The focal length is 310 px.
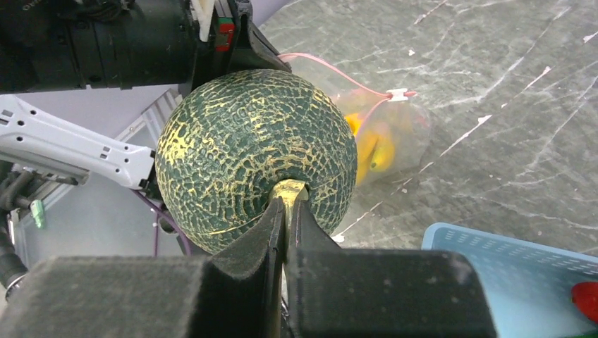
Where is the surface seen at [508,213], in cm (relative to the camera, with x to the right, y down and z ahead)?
(28.0, 6.2, 41.6)

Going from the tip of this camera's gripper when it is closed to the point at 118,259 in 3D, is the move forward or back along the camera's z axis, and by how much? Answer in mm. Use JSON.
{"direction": "back", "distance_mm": 116}

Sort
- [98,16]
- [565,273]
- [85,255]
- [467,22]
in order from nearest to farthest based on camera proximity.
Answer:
[98,16]
[565,273]
[467,22]
[85,255]

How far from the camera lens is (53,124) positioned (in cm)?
38.0

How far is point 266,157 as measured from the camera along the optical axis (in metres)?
0.149

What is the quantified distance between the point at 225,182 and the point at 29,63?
0.388 feet

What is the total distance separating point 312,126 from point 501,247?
1.097ft

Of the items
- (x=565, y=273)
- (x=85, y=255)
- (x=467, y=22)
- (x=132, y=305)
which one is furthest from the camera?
(x=85, y=255)

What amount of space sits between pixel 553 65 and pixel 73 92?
874mm

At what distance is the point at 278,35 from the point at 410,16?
282mm

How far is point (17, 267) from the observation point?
2.195 ft

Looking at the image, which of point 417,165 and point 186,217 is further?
point 417,165

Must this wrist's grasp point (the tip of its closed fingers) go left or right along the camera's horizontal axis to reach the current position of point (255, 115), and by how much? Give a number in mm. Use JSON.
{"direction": "left", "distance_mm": 19}

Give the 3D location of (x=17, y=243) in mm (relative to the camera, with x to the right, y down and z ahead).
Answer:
(-712, 188, 751)

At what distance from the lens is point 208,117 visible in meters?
0.156

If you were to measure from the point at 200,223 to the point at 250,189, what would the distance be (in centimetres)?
3.4

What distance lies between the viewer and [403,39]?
56.8 cm

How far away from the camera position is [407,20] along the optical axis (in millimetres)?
579

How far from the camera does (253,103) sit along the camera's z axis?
0.156m

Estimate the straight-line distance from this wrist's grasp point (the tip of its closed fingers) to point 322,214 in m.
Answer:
0.019

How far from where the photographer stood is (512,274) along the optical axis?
0.388 m

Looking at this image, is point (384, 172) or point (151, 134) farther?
point (151, 134)

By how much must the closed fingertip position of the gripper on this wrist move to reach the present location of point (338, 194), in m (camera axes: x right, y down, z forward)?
(0.024, -0.004, 0.014)

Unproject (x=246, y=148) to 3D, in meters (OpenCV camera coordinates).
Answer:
(-0.028, -0.009, 0.149)

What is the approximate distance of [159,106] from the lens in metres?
0.739

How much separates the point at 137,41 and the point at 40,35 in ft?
0.139

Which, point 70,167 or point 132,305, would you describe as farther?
point 70,167
